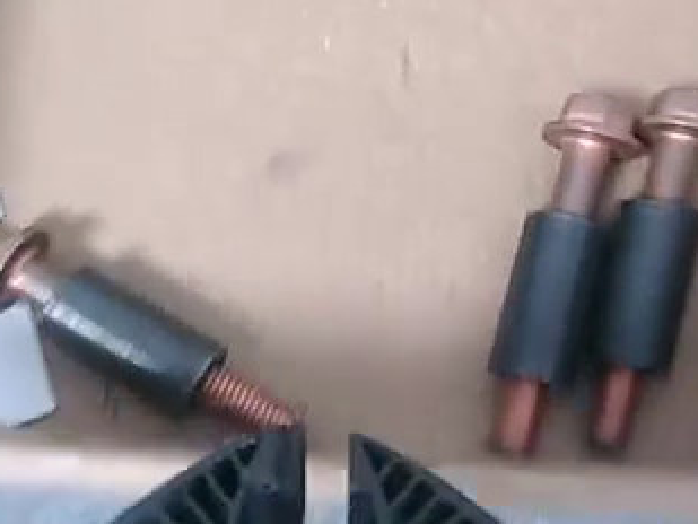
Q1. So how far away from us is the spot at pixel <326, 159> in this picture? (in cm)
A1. about 22.6 centimetres

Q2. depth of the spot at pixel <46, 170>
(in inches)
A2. about 8.9 inches

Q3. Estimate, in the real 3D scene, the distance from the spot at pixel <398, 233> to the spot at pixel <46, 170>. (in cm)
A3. about 7.8 centimetres

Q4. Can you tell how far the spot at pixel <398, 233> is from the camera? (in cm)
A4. about 22.2 centimetres

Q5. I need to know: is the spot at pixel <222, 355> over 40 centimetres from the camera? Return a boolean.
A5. false

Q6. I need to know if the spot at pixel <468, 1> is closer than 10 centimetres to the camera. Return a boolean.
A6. false

